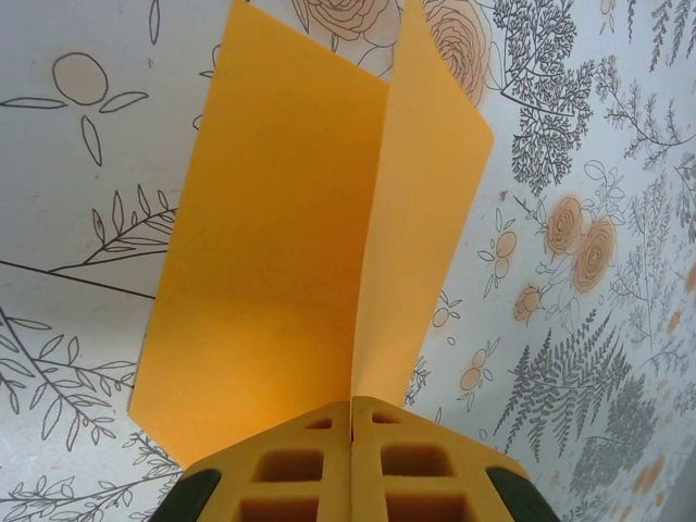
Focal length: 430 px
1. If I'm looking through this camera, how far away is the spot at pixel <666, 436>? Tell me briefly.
The estimated depth of the spot at pixel <666, 436> from the camera is 42.1 cm.
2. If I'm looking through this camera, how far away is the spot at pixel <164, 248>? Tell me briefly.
The estimated depth of the spot at pixel <164, 248> from the camera is 9.9 cm.
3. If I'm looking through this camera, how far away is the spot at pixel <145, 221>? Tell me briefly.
The estimated depth of the spot at pixel <145, 221> from the camera is 9.5 cm.
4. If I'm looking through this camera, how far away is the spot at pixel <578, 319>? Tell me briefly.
The estimated depth of the spot at pixel <578, 319> from the camera is 23.2 cm.
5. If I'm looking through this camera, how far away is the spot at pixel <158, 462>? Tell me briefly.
The estimated depth of the spot at pixel <158, 462> from the camera is 11.4 cm.
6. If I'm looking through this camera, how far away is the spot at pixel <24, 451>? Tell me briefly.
The estimated depth of the spot at pixel <24, 451> from the camera is 9.4 cm.
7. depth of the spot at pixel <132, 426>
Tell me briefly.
The spot at pixel <132, 426> is at a depth of 10.7 cm.
